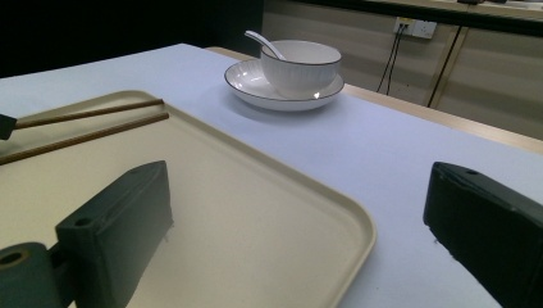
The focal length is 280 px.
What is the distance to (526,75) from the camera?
3.794ft

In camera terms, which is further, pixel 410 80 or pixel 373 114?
pixel 410 80

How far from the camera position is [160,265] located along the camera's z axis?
193mm

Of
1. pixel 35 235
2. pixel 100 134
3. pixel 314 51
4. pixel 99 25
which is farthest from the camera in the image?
pixel 99 25

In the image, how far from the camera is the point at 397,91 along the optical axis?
4.873 ft

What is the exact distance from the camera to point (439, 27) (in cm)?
125.7

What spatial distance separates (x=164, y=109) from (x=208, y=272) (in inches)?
9.62

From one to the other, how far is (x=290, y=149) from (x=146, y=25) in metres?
0.861

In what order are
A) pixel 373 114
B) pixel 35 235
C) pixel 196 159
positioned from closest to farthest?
pixel 35 235 < pixel 196 159 < pixel 373 114

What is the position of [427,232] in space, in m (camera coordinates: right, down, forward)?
(0.130, 0.065, 0.229)

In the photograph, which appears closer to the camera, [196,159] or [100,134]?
[196,159]

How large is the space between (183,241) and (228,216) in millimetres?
41

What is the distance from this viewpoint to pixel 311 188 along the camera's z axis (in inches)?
10.04

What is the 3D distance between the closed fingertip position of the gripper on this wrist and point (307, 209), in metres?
0.136

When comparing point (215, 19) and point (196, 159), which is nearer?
point (196, 159)

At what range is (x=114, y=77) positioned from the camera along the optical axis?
0.472 metres

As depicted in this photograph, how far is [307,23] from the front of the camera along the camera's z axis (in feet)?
5.252

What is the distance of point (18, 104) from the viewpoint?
376mm

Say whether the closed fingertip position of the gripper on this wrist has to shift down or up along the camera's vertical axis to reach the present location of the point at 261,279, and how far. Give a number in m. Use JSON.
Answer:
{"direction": "down", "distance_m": 0.076}

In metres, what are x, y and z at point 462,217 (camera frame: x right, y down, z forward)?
(0.055, 0.018, 0.079)

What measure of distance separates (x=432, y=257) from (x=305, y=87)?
0.809 feet

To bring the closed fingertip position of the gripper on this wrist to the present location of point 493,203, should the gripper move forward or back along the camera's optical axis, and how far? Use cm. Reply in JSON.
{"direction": "back", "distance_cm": 4.3}

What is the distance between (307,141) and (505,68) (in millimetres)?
1337

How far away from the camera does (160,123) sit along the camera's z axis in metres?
0.345

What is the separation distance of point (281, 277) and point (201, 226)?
75mm

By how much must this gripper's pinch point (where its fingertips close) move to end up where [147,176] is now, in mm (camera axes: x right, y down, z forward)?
(-43, -2, -36)

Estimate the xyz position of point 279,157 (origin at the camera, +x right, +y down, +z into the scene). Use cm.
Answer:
(1.0, 0.3, 30.7)
